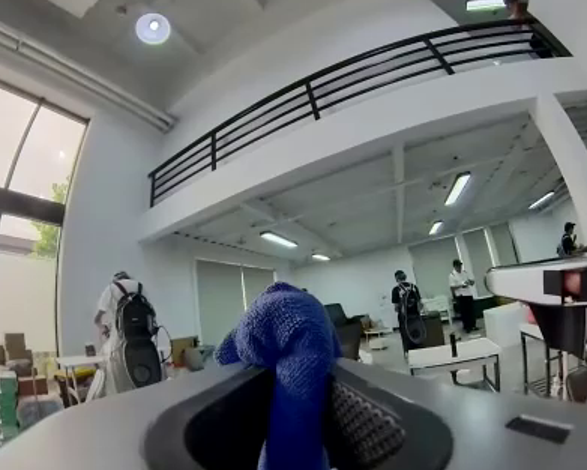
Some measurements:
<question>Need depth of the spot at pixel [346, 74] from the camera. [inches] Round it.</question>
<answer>97</answer>
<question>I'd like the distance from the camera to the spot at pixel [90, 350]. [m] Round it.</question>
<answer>1.78</answer>
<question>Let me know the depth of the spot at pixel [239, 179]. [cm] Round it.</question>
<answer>262</answer>
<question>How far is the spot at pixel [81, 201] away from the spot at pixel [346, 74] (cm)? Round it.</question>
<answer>416</answer>
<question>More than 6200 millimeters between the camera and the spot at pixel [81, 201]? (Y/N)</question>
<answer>N.</answer>
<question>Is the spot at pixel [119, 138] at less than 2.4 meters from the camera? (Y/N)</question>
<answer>N.</answer>
